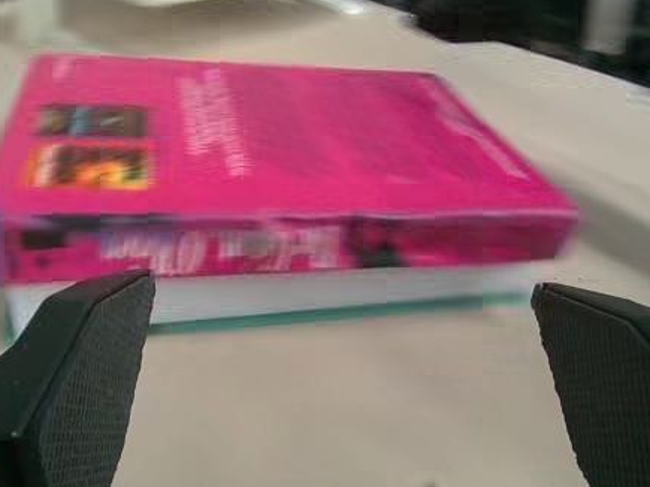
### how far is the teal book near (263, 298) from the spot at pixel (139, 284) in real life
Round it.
around 6 in

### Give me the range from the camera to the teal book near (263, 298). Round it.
around 9 in

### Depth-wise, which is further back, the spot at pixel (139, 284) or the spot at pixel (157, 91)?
the spot at pixel (157, 91)

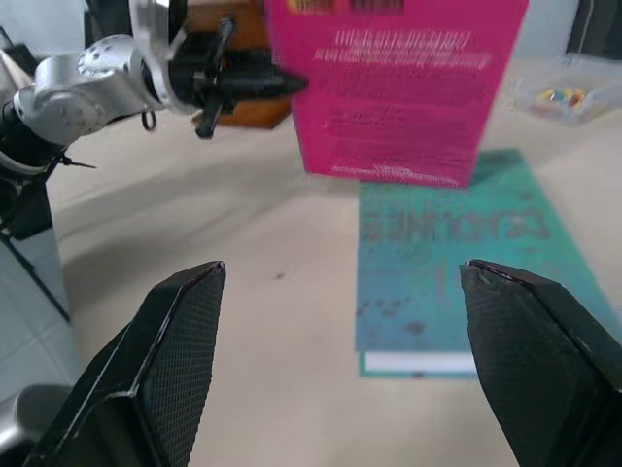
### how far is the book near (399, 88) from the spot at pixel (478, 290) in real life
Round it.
around 10 in

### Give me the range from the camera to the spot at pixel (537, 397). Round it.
around 3 in

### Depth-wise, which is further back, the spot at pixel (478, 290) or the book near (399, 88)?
the book near (399, 88)

